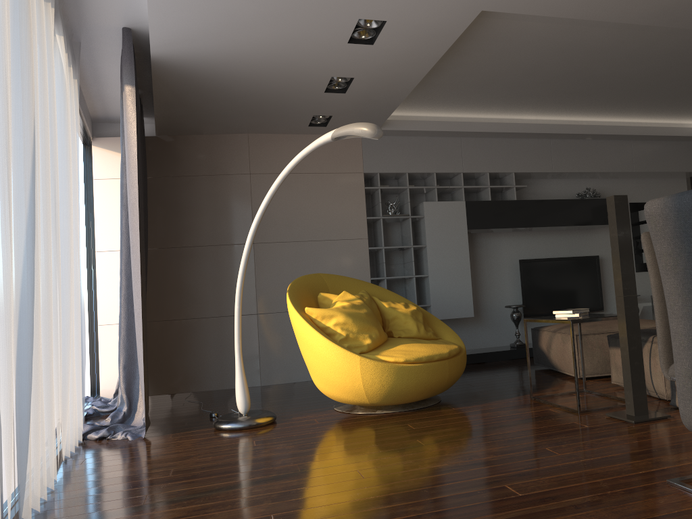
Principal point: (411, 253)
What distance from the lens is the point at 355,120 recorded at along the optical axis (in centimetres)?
576

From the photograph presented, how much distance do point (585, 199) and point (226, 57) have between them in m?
4.52

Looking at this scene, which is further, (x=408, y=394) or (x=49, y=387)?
(x=408, y=394)

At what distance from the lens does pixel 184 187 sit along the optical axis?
5809 mm

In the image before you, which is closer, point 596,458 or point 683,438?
point 596,458

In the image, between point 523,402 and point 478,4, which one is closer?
point 478,4

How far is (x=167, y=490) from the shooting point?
2.61 m

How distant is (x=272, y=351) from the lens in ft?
19.1

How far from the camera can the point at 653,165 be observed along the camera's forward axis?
7410 millimetres

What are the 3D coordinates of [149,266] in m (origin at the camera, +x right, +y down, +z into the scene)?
(-2.52, 0.12, 5.71)

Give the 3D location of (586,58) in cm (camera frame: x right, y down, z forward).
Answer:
(150, -167, 508)

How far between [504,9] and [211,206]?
349cm

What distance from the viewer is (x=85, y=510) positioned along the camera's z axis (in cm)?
241

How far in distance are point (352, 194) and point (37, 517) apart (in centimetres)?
428

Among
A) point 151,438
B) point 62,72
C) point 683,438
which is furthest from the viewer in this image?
point 151,438

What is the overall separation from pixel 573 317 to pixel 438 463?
157cm

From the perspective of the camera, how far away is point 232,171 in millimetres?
5888

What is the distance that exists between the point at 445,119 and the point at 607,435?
4266mm

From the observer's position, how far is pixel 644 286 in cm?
766

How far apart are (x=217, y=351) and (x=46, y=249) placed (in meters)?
3.17

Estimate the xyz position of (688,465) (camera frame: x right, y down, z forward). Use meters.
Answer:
(1.14, 0.87, 2.45)

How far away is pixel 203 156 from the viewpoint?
19.2ft

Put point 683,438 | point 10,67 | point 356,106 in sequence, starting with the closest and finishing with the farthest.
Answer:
point 10,67, point 683,438, point 356,106
